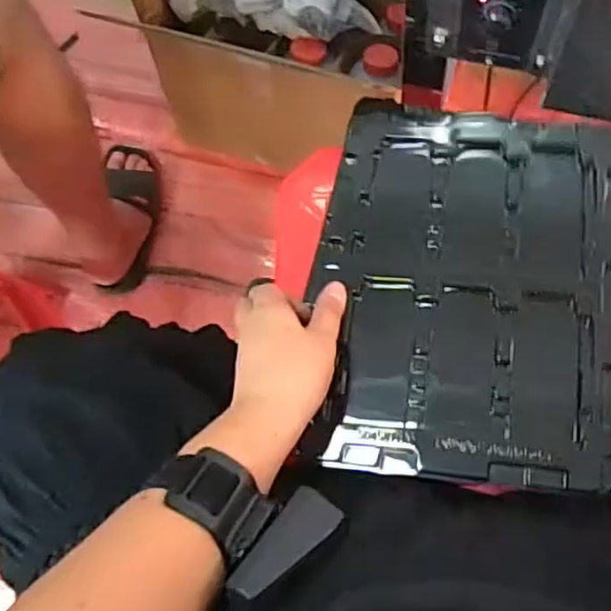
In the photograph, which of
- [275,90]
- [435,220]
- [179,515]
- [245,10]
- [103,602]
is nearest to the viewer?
[103,602]

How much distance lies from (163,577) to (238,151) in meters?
0.895

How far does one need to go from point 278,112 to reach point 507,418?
2.426 ft

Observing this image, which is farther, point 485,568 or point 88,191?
point 88,191

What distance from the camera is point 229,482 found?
36.7 centimetres

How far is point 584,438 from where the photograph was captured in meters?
0.437

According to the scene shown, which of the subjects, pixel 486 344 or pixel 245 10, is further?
pixel 245 10

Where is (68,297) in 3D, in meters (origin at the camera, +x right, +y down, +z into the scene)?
(-0.373, -0.020, 1.141)

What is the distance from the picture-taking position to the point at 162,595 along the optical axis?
1.111 ft

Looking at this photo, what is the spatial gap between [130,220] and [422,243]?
2.190 feet

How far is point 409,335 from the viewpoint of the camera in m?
0.486

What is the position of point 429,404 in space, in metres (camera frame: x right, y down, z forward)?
(0.088, 0.068, 0.467)

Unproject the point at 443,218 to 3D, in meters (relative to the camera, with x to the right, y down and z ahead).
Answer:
(0.108, -0.069, 0.504)

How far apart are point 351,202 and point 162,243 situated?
0.693 metres

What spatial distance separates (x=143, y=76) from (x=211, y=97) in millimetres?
403

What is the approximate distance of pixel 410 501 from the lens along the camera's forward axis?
404mm

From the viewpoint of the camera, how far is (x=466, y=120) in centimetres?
52.0

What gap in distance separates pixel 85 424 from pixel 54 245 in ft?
2.486

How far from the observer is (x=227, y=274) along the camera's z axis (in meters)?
1.167

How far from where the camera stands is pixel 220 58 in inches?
38.24

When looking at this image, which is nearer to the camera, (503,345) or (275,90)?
(503,345)

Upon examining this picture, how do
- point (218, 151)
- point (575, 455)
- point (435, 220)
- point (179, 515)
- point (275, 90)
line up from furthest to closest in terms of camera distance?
1. point (218, 151)
2. point (275, 90)
3. point (435, 220)
4. point (575, 455)
5. point (179, 515)

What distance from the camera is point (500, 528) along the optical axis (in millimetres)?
377
